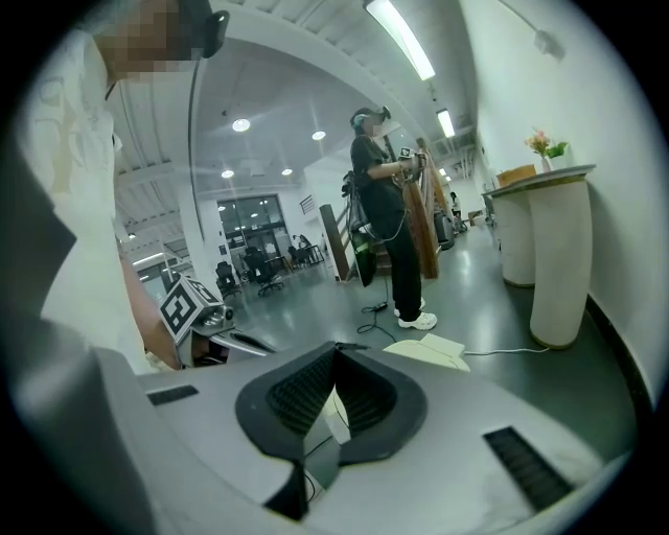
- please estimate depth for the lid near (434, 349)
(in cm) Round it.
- It's roughly 31 centimeters from the lens.
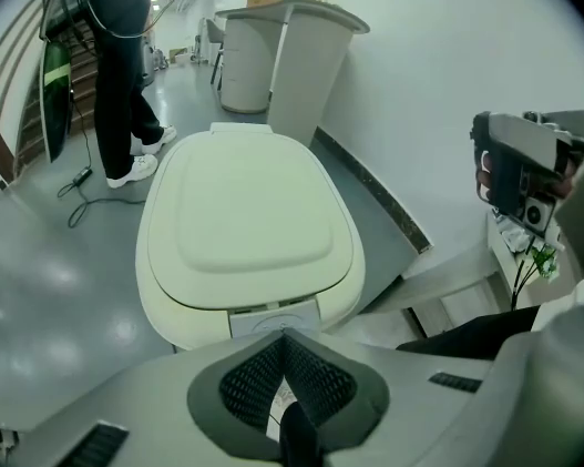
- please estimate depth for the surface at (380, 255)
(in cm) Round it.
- It's roughly 79 centimeters from the lens.
